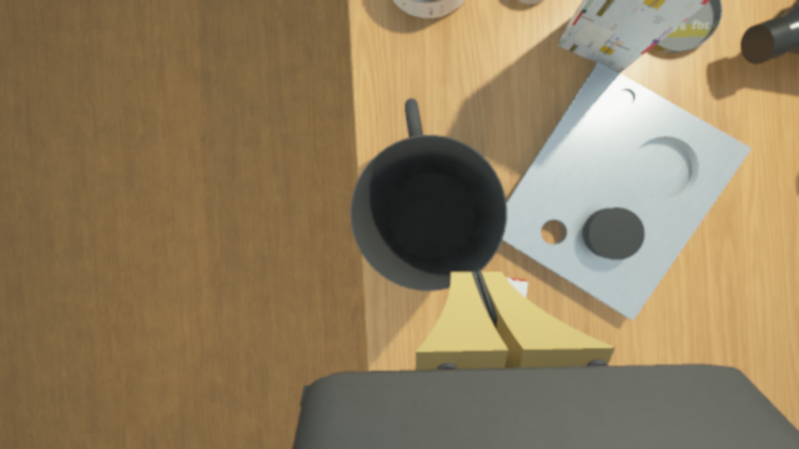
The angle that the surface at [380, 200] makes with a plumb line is 6°.
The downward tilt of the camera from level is 84°.
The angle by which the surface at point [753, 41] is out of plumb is 0°.
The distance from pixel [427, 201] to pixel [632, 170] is 0.18 m.
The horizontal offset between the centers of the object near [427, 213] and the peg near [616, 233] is 0.15 m.
